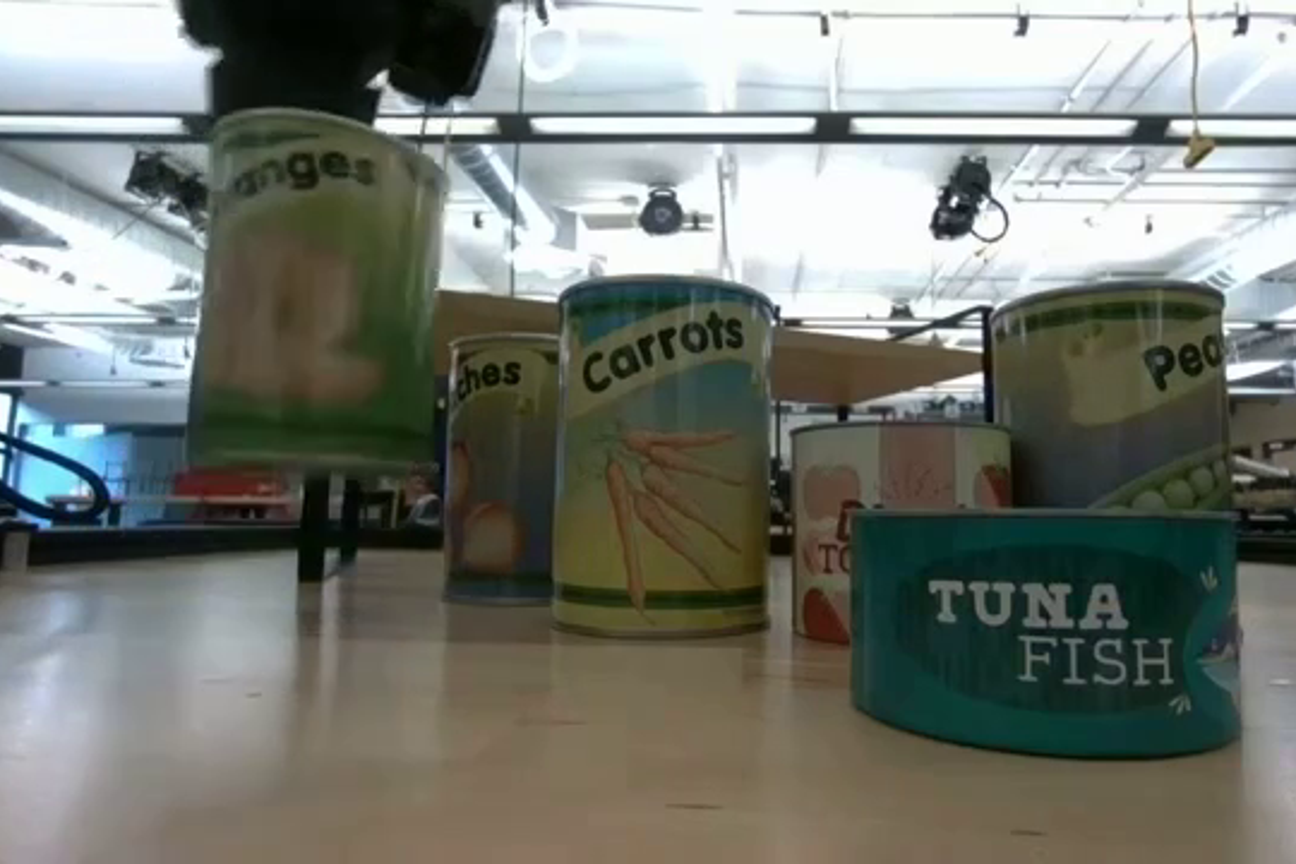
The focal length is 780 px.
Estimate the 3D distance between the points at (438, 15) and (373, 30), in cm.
4.9
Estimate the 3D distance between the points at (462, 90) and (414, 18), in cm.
3.6
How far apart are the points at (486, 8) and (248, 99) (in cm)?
10.1
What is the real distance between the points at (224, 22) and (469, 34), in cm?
9.8
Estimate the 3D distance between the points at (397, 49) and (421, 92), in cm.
2.8
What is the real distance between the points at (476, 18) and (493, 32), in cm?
0.8
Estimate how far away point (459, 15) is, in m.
0.330
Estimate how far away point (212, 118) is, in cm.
32.9
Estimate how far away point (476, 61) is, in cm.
35.0
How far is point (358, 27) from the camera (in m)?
0.288
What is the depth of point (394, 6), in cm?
28.8
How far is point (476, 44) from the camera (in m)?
0.342
